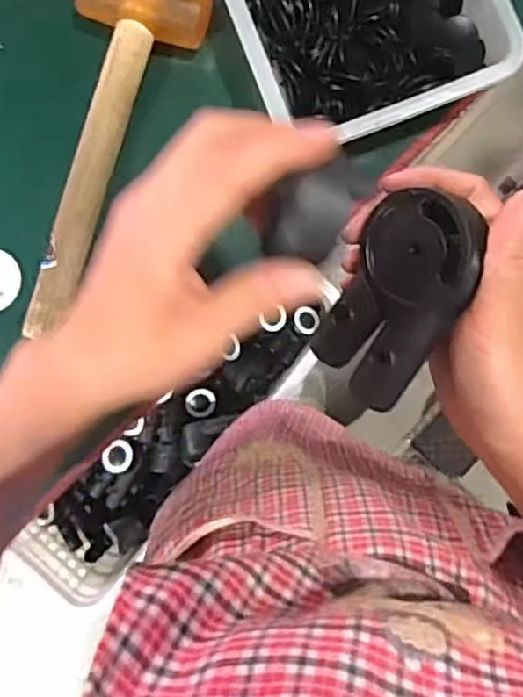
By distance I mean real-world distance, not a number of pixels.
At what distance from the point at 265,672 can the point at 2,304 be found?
35.1 centimetres

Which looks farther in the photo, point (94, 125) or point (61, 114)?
point (61, 114)

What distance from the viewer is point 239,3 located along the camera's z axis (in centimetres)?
43.4

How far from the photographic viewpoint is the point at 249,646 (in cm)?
27.1

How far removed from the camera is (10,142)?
0.508m

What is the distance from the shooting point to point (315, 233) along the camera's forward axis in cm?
26.3

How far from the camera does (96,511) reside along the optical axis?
1.147 m

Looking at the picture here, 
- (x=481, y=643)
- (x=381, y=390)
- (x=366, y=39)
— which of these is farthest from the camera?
(x=366, y=39)

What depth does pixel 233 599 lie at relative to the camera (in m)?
0.315

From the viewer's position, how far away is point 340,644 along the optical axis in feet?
0.883

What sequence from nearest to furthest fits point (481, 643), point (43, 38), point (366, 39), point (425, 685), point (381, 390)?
point (425, 685), point (481, 643), point (381, 390), point (366, 39), point (43, 38)

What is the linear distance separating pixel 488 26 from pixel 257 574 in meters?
0.377

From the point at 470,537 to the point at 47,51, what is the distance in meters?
0.475

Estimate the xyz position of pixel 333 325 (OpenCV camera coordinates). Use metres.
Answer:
(0.035, -0.013, 0.331)

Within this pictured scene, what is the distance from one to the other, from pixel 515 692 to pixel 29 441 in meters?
0.212

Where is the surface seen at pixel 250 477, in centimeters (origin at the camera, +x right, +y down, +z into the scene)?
(-0.8, 9.9, 56.0)

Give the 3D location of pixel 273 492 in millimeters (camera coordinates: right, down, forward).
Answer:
(10, 103, 522)

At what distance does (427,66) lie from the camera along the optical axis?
0.448 metres

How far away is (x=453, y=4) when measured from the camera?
446mm

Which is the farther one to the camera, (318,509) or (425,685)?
(318,509)

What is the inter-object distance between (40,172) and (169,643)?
14.65 inches

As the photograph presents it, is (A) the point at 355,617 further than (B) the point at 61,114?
No

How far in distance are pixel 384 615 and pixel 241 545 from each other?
0.195 meters
